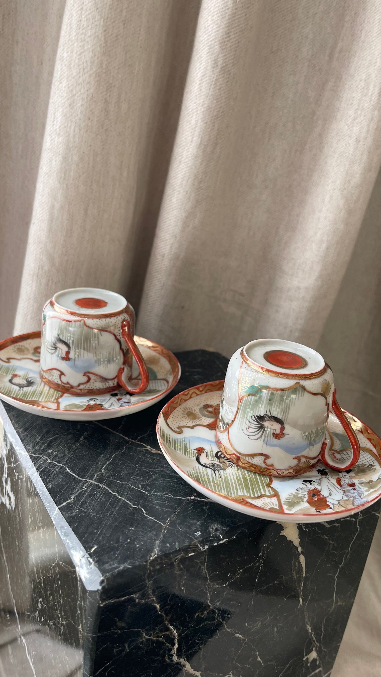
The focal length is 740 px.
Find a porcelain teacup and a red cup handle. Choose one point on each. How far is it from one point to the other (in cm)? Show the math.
Porcelain teacup: pixel (280, 410), depth ≈ 38.3 cm
Red cup handle: pixel (350, 437), depth ≈ 40.7 cm
Difference in the image plane ≈ 4.4 cm
Depth difference = 40.7 - 38.3 = 2.4 cm
Straight-line distance = √(difference in the image plane² + depth difference²) = √(4.4² + 2.4²) = 5.0 cm
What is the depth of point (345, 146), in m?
0.497
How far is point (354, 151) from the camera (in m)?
0.493
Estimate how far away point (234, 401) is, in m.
0.396
